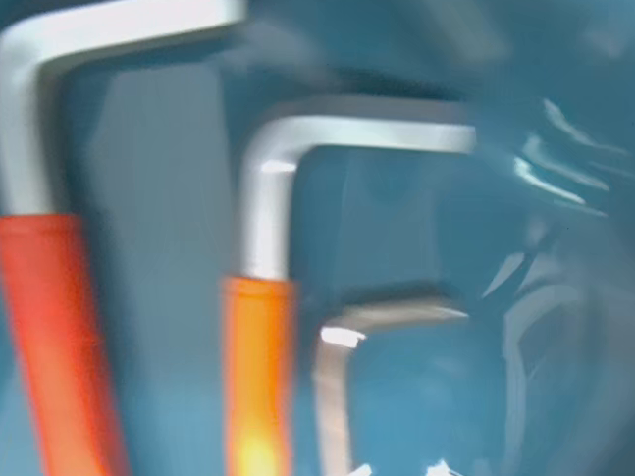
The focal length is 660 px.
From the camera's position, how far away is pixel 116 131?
140 millimetres

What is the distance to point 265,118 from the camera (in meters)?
0.136

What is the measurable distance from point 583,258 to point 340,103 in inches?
2.16

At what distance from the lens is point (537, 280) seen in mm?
131

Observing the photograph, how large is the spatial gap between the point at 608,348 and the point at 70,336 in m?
0.107

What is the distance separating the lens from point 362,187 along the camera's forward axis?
13.5cm

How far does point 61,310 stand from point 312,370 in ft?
0.159

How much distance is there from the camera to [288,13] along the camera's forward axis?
5.13 inches

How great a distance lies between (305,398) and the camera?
5.59 inches

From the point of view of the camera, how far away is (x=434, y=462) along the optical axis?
0.139 metres

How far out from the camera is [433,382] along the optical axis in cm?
13.7

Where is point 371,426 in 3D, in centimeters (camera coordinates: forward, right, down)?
(14.0, 1.2, 3.9)

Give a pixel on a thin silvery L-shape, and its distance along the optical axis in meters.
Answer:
(339, 435), 0.142 meters

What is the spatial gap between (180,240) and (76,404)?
0.119ft

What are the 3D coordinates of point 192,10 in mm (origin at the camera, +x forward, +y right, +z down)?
(125, -19, -34)
